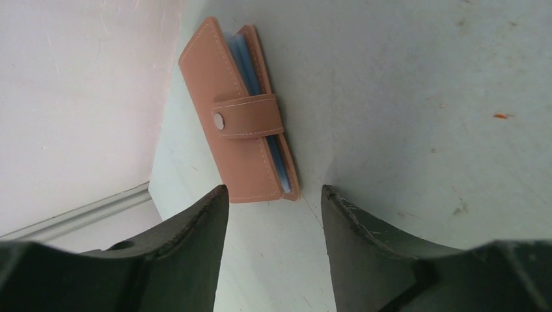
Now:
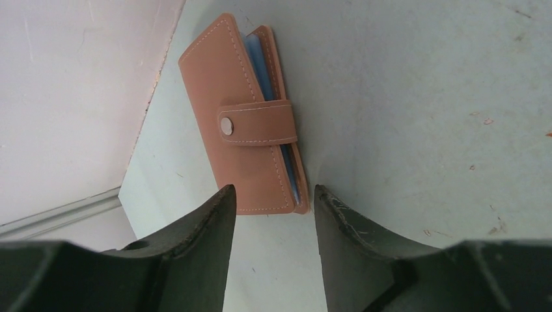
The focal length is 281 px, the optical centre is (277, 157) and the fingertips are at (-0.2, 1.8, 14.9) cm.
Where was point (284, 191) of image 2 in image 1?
[271, 179]
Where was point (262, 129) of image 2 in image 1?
[248, 122]
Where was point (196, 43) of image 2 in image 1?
[189, 46]
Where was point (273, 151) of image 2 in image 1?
[259, 142]
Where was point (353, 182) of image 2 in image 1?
[335, 169]
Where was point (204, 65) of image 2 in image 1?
[198, 66]
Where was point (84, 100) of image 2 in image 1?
[107, 103]
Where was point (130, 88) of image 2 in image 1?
[146, 90]
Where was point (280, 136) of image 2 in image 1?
[264, 128]
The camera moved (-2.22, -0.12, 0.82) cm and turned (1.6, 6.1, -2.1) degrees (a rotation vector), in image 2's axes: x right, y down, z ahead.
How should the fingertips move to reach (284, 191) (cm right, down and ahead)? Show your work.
Match in image 1: (271, 179)
Lens distortion: small
Corrected for the turn = (271, 179) rotated by (-1.6, -6.1, 2.1) degrees = (240, 186)
Parallax in x = 240 - 284 = -44 px
Pixels from centre = 240 - 277 = -37 px
Depth = (focal length * move right - pixels from centre * move ahead) / parallax = (281 * (-2.22) - (-37) * 0.82) / (-44) = (-623.82 - (-30.34)) / (-44) = -593.48 / (-44) = 13.5 cm
Right of the camera = (x - centre x) * depth / focal length = (284 - 277) * 13.5 / 281 = 0.3 cm
Down from the camera = (y - centre y) * depth / focal length = (191 - 157) * 13.5 / 281 = 1.6 cm
Offset = (right, down, depth) - fingertips = (0.3, 1.6, 13.5) - (-0.2, 1.8, 14.9) = (0.5, -0.2, -1.4) cm
Between the fingers? maybe
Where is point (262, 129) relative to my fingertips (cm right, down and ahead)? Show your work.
Match in image 1: (248, 122)
Lens distortion: small
Corrected for the turn = (248, 122) rotated by (-1.6, -6.1, 2.1) degrees = (219, 128)
Parallax in x = 219 - 262 = -43 px
Pixels from centre = 219 - 277 = -58 px
Depth = (focal length * move right - pixels from centre * move ahead) / parallax = (281 * (-2.22) - (-58) * 0.82) / (-43) = (-623.82 - (-47.56)) / (-43) = -576.26 / (-43) = 13.4 cm
Right of the camera = (x - centre x) * depth / focal length = (262 - 277) * 13.4 / 281 = -0.7 cm
Down from the camera = (y - centre y) * depth / focal length = (129 - 157) * 13.4 / 281 = -1.3 cm
Offset = (right, down, depth) - fingertips = (-0.7, -1.3, 13.4) - (-0.2, 1.8, 14.9) = (-0.5, -3.1, -1.5) cm
Between the fingers? no
